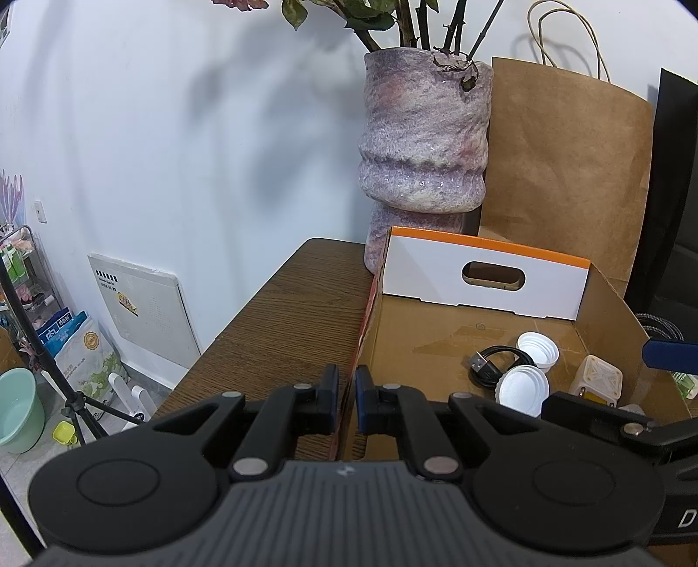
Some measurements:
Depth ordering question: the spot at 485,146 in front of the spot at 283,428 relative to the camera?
No.
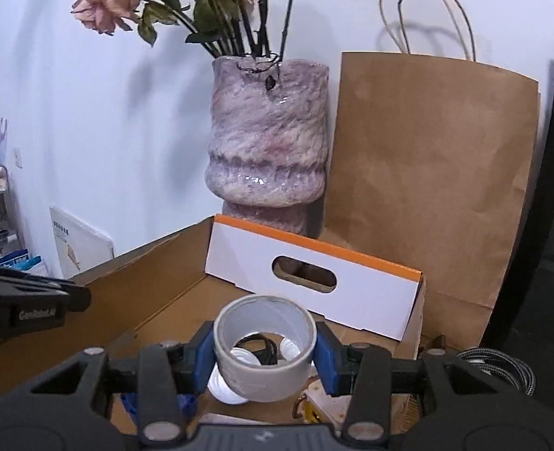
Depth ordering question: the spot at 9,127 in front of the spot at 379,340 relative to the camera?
No.
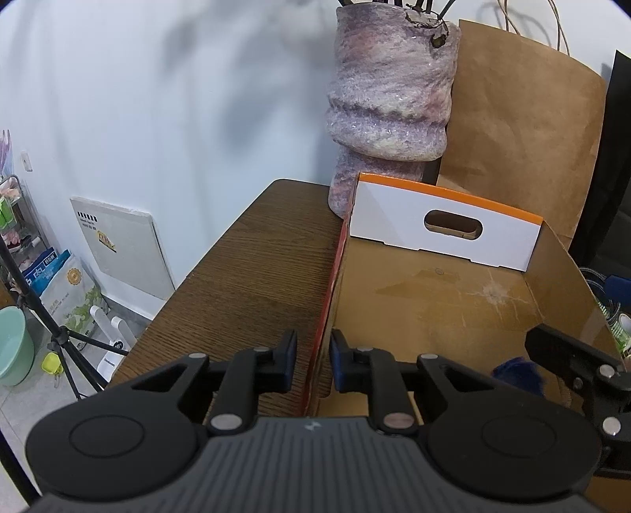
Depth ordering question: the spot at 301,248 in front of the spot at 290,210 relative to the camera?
Yes.
